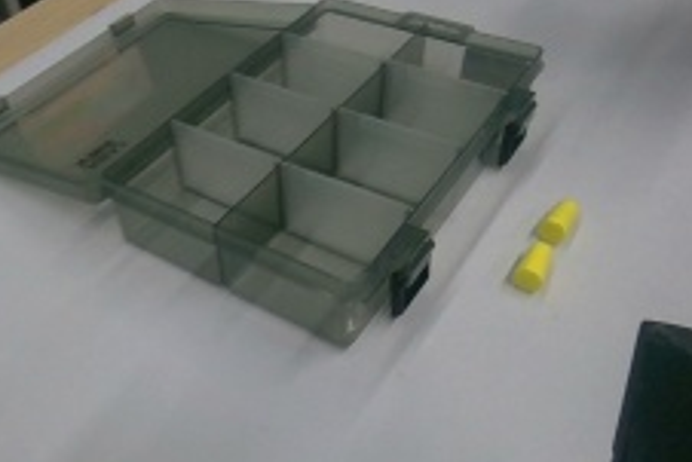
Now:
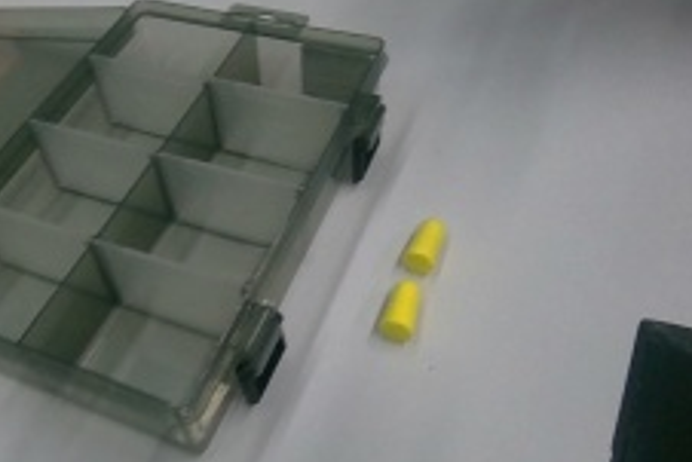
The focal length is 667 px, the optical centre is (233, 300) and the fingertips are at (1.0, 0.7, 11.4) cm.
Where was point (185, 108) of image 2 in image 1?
[360, 83]
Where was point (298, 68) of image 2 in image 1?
[459, 67]
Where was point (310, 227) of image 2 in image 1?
[459, 190]
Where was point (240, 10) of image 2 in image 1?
[414, 15]
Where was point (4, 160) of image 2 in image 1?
[202, 103]
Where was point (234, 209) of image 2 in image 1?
[391, 168]
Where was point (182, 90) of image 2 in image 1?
[359, 68]
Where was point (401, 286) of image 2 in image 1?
[535, 249]
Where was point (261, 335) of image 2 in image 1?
[414, 255]
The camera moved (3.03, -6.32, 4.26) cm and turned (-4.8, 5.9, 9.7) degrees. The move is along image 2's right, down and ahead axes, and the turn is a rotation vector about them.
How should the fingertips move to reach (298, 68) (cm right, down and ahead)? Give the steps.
Match in image 1: (459, 67)
Lens distortion: small
Corrected for the turn = (459, 67) rotated by (4.8, -5.9, -9.7) degrees = (345, -20)
Parallax in y = -20 − 68 = -88 px
Pixels from centre = -20 − 300 = -320 px
Depth = (focal length × move down − pixels from centre × move ahead) / parallax = (667 × (-6.32) − (-320) × 4.26) / (-88) = (-4215.44 − (-1363.2)) / (-88) = -2852.24 / (-88) = 32.4 cm
Right of the camera = (x − centre x) × depth / focal length = (298 − 233) × 32.4 / 667 = 3.2 cm
Down from the camera = (y − centre y) × depth / focal length = (68 − 300) × 32.4 / 667 = -11.3 cm
Offset = (right, down, depth) − fingertips = (3.2, -11.3, 32.4) − (1.0, 0.7, 11.4) = (2.2, -12.0, 21.0) cm
Between the fingers? no
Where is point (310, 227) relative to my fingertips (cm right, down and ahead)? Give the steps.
Match in image 1: (459, 190)
Lens distortion: small
Corrected for the turn = (459, 190) rotated by (4.8, -5.9, -9.7) degrees = (363, 105)
Parallax in y = 105 − 227 = -122 px
Pixels from centre = 105 − 300 = -195 px
Depth = (focal length × move down − pixels from centre × move ahead) / parallax = (667 × (-6.32) − (-195) × 4.26) / (-122) = (-4215.44 − (-830.7)) / (-122) = -3384.74 / (-122) = 27.7 cm
Right of the camera = (x − centre x) × depth / focal length = (310 − 233) × 27.7 / 667 = 3.2 cm
Down from the camera = (y − centre y) × depth / focal length = (227 − 300) × 27.7 / 667 = -3.0 cm
Offset = (right, down, depth) − fingertips = (3.2, -3.0, 27.7) − (1.0, 0.7, 11.4) = (2.2, -3.7, 16.3) cm
Between the fingers? no
